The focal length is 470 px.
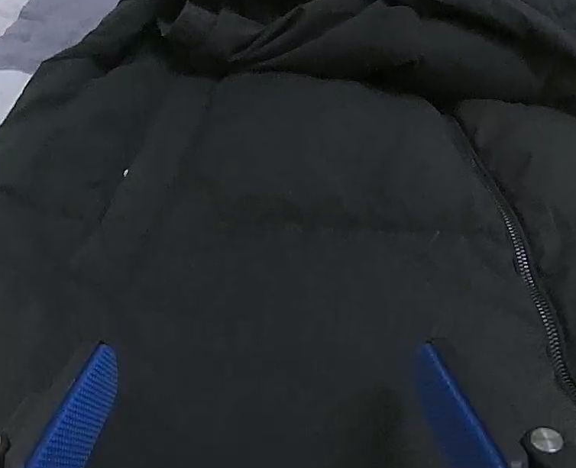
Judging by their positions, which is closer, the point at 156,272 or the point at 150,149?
the point at 156,272

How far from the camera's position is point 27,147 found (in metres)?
0.226

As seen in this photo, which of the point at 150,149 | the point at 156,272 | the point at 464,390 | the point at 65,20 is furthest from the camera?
the point at 65,20

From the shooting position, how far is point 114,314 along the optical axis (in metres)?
0.172

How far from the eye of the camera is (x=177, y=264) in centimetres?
19.4

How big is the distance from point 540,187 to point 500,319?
0.117m

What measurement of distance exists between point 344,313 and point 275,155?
4.00 inches

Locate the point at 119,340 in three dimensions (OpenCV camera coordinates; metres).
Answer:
(-0.062, 0.040, 0.163)

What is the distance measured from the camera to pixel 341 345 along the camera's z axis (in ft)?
0.579

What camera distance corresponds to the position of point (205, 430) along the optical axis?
0.142 meters

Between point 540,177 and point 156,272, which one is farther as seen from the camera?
point 540,177

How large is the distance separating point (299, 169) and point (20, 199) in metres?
0.145

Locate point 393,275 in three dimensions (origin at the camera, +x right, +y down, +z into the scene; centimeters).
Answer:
(4.7, 1.8, 20.4)

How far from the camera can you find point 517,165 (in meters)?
0.283

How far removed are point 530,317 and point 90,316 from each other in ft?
0.644

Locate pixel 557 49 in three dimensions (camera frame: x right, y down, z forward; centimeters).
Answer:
(22.5, -15.0, 32.1)

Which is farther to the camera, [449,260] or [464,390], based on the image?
[449,260]

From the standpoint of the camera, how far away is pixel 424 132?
29.0cm

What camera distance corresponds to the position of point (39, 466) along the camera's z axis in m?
0.067

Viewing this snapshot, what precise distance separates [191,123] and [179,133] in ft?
0.038

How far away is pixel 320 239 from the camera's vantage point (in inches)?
8.39

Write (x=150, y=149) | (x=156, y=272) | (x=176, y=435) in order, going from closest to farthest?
(x=176, y=435), (x=156, y=272), (x=150, y=149)
